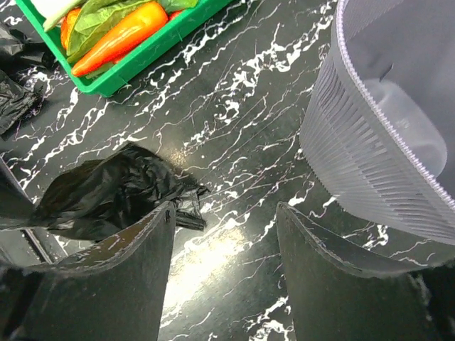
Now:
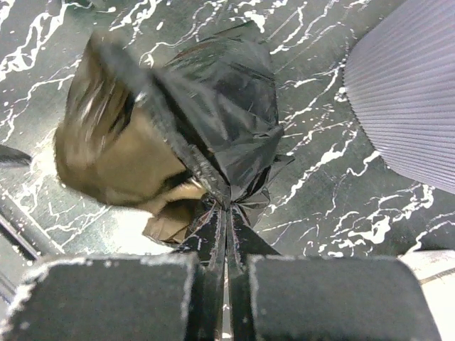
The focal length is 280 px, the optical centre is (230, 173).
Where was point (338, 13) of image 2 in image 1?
[291, 99]
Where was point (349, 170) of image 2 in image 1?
[311, 212]
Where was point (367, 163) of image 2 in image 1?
[325, 207]
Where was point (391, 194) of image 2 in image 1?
[350, 233]
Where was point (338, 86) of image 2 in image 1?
[296, 148]
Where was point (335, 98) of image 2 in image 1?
[295, 157]
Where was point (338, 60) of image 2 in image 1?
[294, 130]
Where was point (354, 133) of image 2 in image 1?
[312, 183]
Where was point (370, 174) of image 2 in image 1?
[328, 216]
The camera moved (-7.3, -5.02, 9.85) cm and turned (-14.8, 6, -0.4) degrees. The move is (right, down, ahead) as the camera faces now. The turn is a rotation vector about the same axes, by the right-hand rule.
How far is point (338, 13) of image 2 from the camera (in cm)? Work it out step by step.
Same point in image 1: (291, 99)
Lens distortion: small
Without the rotation = (291, 99) rotated by (14.8, -6, 0.4) degrees = (267, 17)
Disparity in x = 267 - 338 = -71 px
Pixels from centre = 267 - 230 = 37 px
Depth = (focal length × move right - pixels from centre × move ahead) / disparity = (280 × (-7.3) - 37 × 9.85) / (-71) = (-2044 - 364.45) / (-71) = -2408.45 / (-71) = 33.9 cm
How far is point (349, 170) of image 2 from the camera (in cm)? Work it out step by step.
Same point in image 1: (311, 212)
Lens distortion: small
Without the rotation = (311, 212) rotated by (14.8, -6, 0.4) degrees = (280, 140)
Disparity in x = 280 - 349 = -69 px
Pixels from centre = 280 - 230 = 50 px
Depth = (focal length × move right - pixels from centre × move ahead) / disparity = (280 × (-7.3) - 50 × 9.85) / (-69) = (-2044 - 492.5) / (-69) = -2536.5 / (-69) = 36.8 cm
